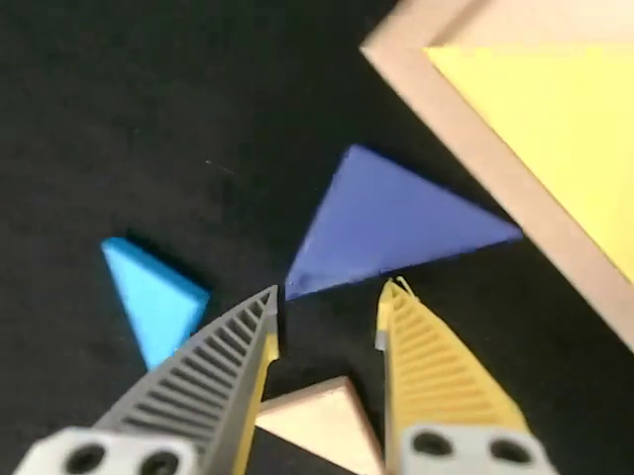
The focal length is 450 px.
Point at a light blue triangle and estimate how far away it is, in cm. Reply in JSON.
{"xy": [154, 293], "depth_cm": 13.3}
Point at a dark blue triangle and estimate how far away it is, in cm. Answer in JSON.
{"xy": [396, 223], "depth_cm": 12.3}
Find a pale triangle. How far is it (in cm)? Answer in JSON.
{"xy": [317, 427], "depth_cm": 13.4}
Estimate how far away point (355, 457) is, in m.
0.13
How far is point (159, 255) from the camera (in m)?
0.14
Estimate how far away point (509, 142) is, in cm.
11.2
